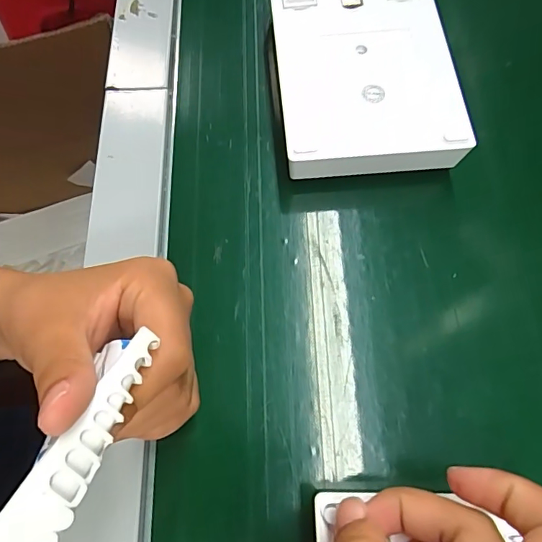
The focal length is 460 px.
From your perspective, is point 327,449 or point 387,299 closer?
point 327,449

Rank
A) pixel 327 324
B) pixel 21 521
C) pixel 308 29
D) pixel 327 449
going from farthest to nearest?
pixel 308 29 → pixel 327 324 → pixel 327 449 → pixel 21 521

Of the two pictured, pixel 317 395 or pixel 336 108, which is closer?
pixel 317 395

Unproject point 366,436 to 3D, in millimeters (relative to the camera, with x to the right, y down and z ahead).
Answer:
(44, 77, 219)

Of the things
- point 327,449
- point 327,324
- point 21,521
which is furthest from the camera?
point 327,324

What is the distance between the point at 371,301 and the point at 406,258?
33 millimetres

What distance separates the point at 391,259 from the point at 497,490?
0.410ft

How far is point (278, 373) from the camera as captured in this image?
229 millimetres

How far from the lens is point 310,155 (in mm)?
237

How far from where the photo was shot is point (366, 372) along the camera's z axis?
22.9cm

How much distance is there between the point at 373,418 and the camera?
8.75 inches

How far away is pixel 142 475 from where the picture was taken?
0.211 metres

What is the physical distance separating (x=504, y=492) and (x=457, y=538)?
0.021m

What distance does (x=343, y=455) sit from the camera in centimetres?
21.6

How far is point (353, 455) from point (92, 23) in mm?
632

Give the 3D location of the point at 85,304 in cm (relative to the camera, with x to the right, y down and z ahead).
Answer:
(-7.0, 1.2, 17.0)

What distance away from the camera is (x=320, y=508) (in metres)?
0.181

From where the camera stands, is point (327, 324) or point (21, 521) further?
point (327, 324)

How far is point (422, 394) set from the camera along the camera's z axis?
22.7 cm

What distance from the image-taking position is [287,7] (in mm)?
272

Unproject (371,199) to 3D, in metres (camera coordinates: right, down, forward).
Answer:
(0.061, -0.044, 0.284)

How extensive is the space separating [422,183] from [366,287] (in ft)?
0.252

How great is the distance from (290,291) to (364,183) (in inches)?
3.23
